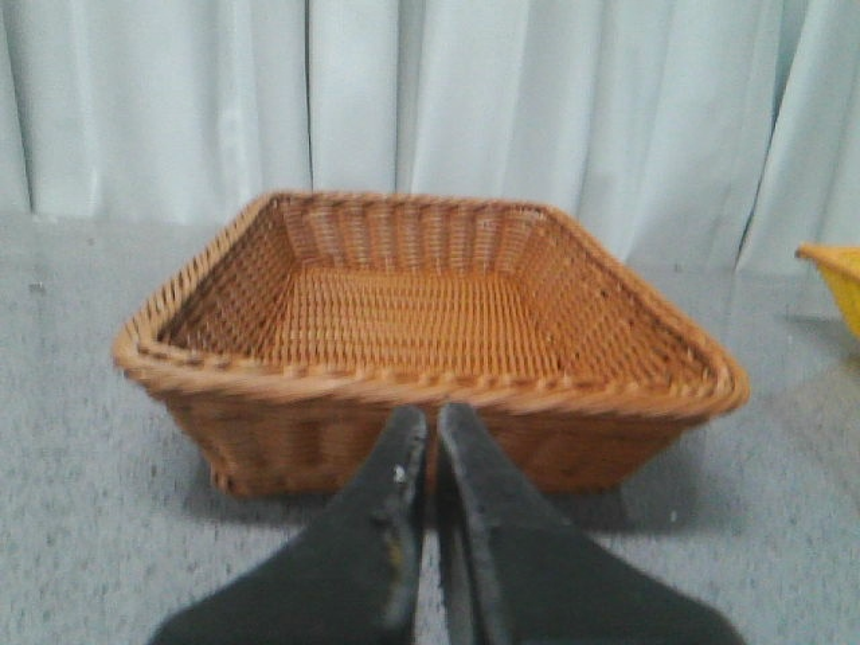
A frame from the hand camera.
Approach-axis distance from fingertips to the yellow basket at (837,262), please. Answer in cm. 33.6
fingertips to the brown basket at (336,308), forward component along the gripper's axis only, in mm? 317
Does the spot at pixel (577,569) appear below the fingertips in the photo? yes
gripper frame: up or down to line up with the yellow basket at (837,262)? down
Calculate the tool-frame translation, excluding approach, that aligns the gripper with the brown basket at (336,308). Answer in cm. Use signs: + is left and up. (5.9, -9.2)
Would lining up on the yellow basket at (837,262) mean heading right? yes
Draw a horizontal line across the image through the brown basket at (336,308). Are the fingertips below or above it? below
